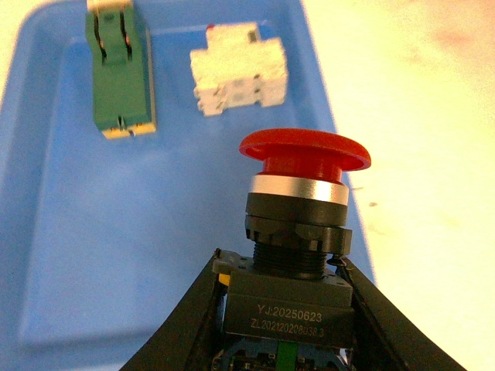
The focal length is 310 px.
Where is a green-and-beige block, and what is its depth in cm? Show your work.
Location: (120, 69)
Endpoints: (92, 70), (151, 64)
Size in the image = sqrt((151 - 92)**2 + (70 - 64)**2) = 59 px
True size ~ 4.8 cm
Distance = focal length * true size / size in the image = 310 * 4.8 / 59 = 25.2 cm
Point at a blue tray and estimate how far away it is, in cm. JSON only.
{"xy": [69, 255], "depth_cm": 22.4}
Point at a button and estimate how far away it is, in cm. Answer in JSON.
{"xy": [298, 232], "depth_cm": 7.8}
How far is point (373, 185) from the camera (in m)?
0.251
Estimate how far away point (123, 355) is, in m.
0.187
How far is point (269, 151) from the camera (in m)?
0.086
